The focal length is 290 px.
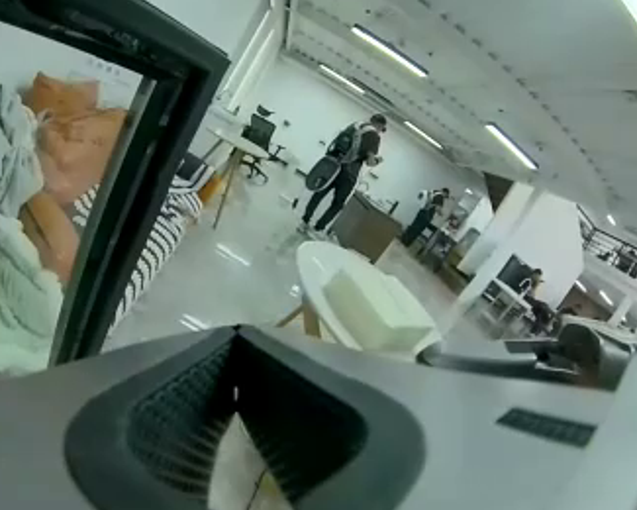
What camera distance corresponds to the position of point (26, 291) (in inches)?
16.76

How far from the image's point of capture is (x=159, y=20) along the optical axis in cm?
10.9

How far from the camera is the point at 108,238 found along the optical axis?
0.698ft

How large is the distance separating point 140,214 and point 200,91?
0.117 meters

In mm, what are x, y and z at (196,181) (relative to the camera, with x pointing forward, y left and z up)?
(1549, 686, 410)

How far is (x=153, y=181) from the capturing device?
205mm

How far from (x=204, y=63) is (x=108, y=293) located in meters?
0.227

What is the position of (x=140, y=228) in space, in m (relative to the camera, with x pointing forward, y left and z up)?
(0.223, 0.151, 0.018)

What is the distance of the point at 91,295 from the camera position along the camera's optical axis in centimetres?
23.0

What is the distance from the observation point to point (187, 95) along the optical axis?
0.573 feet

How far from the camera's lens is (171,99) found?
0.564ft

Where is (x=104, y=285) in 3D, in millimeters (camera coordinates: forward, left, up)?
(234, 195, -38)

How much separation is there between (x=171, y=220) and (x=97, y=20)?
47.01 inches

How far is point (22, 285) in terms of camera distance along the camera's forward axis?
0.422 meters

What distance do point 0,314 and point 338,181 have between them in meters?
2.941

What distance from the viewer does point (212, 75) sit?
0.563ft
